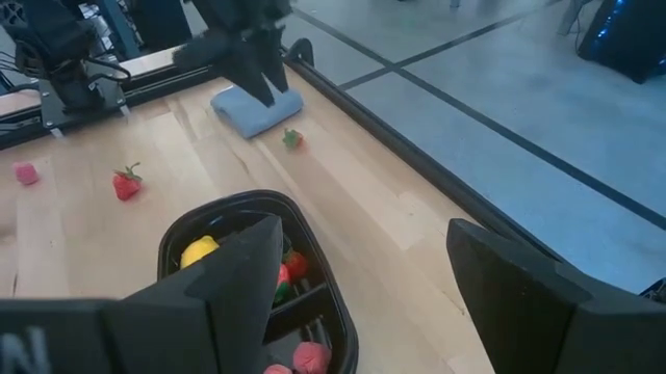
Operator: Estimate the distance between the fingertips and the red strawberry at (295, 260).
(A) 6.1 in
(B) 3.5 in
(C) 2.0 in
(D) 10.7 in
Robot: (D)
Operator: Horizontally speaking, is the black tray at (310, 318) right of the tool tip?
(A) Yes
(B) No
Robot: (B)
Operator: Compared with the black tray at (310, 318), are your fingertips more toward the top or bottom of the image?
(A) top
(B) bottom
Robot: (A)
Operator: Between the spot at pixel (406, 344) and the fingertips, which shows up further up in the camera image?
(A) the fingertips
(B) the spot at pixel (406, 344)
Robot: (A)
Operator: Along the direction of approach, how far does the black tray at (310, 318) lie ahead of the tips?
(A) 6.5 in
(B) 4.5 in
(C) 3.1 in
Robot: (A)
